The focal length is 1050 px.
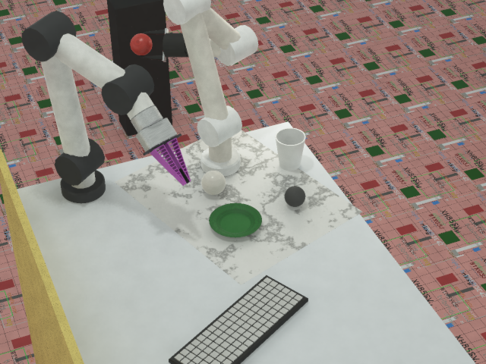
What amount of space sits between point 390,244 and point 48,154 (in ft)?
4.80

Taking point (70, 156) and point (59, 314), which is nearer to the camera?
point (59, 314)

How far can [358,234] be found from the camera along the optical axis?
2.73 metres

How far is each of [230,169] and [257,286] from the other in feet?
1.52

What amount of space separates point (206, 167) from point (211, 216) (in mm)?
202

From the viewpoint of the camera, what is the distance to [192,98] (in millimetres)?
4638

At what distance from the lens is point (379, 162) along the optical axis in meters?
4.26

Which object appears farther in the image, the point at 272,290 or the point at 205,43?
the point at 205,43

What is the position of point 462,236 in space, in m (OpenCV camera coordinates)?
(0.818, 0.205, 3.898)

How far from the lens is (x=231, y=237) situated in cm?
273.1

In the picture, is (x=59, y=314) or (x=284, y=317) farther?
(x=284, y=317)

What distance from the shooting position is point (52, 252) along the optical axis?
2694 millimetres

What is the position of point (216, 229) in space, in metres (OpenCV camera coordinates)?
(-0.070, 0.124, 2.736)

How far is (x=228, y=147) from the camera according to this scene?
2.90 m

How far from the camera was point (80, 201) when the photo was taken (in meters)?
2.84

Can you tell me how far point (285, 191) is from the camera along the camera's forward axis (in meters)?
2.88

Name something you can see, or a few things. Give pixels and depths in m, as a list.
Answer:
- ball (213,182): 2.825 m

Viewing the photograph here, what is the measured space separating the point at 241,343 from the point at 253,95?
92.89 inches
